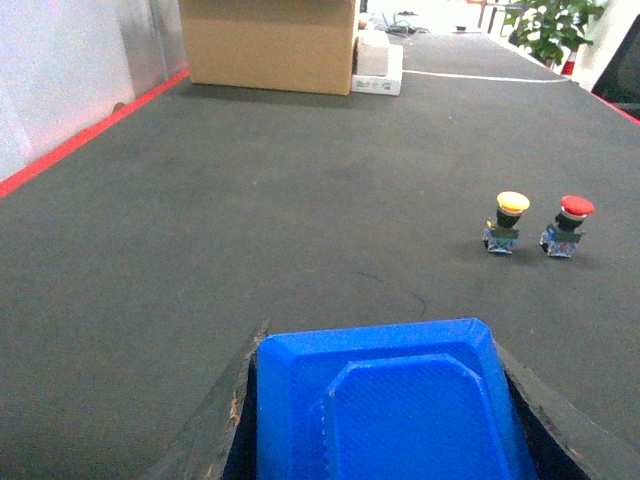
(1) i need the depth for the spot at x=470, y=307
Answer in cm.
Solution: It's roughly 46.3 cm from the lens.
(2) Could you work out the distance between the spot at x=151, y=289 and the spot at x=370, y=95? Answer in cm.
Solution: They're about 88.0 cm apart.
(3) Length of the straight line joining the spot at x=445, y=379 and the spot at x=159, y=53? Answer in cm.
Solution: ~130.3 cm
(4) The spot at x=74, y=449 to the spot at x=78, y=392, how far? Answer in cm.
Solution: My estimate is 5.4 cm.
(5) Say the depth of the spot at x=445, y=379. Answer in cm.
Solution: I'd estimate 6.9 cm.
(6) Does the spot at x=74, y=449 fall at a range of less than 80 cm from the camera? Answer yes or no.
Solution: yes
